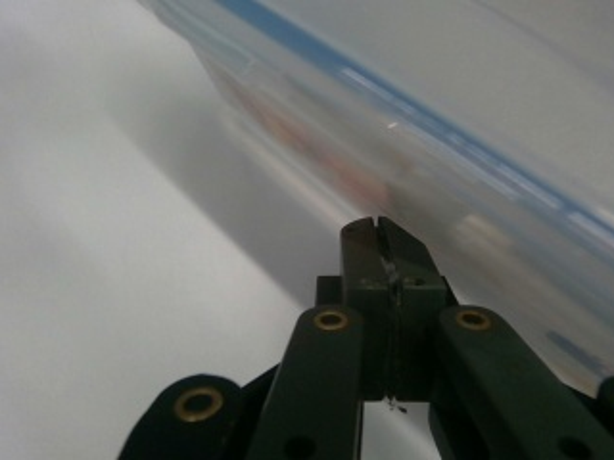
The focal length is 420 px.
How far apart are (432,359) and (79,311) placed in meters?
0.118

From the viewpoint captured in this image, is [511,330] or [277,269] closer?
[511,330]

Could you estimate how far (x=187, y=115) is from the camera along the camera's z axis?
0.179 meters

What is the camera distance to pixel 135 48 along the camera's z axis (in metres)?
0.203

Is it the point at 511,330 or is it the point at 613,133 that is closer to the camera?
the point at 511,330

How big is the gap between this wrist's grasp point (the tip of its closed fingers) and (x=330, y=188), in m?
0.045

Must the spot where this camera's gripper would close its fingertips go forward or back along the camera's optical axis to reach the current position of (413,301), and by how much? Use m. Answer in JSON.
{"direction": "back", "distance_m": 0.033}

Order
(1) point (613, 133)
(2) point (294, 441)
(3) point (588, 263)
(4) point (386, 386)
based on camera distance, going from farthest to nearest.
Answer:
(1) point (613, 133)
(3) point (588, 263)
(4) point (386, 386)
(2) point (294, 441)

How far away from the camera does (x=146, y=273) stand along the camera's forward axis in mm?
146

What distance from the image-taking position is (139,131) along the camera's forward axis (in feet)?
0.584

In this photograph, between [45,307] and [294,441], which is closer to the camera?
[294,441]

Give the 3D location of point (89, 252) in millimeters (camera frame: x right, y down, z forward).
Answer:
(-77, 8, 153)

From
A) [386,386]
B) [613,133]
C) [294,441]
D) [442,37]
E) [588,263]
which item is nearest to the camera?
[294,441]

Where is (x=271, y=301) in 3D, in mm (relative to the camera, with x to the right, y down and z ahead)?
(-11, 23, 134)

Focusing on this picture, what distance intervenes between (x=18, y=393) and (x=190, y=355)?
0.174 ft

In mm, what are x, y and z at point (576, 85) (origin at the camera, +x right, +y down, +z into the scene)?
(102, -55, 149)

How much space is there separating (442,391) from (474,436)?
11mm

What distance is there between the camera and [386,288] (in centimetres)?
8.0

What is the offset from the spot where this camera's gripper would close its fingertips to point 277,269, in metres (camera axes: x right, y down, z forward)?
(-0.028, 0.005, 0.028)

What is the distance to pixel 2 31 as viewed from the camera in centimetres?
22.0

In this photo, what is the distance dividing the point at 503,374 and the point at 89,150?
0.175m

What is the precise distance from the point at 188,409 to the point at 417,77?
0.150 metres

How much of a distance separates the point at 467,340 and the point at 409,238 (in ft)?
0.119

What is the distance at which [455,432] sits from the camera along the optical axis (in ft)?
0.217

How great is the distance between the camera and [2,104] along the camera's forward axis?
0.639 ft

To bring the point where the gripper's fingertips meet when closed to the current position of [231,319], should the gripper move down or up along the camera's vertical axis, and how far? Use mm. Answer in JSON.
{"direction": "down", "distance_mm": 20}

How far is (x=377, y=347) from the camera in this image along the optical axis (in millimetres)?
79
